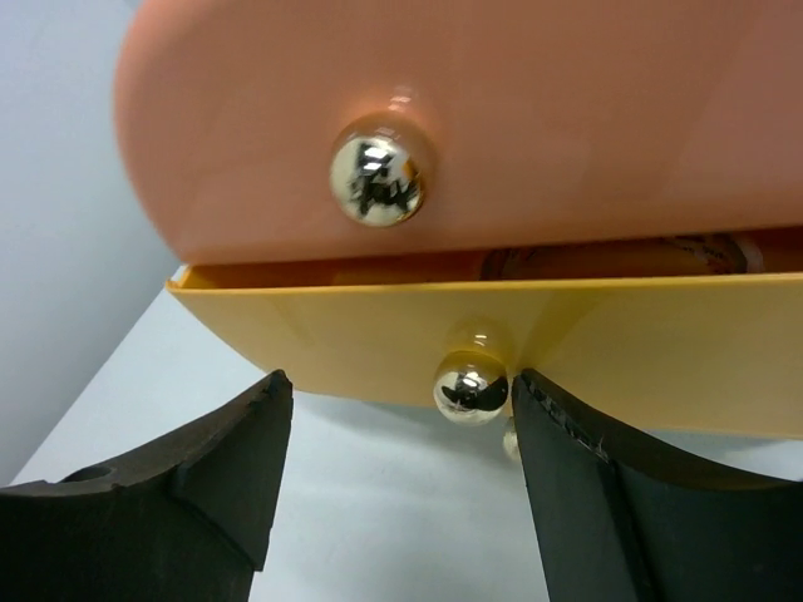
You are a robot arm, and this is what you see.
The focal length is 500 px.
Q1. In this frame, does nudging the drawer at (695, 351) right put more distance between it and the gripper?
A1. Yes

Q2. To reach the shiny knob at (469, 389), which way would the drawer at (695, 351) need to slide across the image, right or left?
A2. Left

